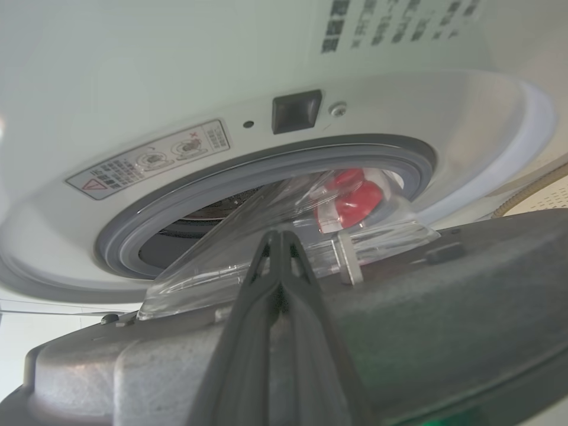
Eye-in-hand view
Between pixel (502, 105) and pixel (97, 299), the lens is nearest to pixel (502, 105).
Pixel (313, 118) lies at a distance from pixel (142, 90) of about 0.076 m.
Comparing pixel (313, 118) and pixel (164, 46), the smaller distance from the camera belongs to pixel (164, 46).
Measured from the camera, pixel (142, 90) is 0.101 m away.
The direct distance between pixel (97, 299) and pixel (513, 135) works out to 0.432 m.
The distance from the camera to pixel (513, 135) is 0.220 m.
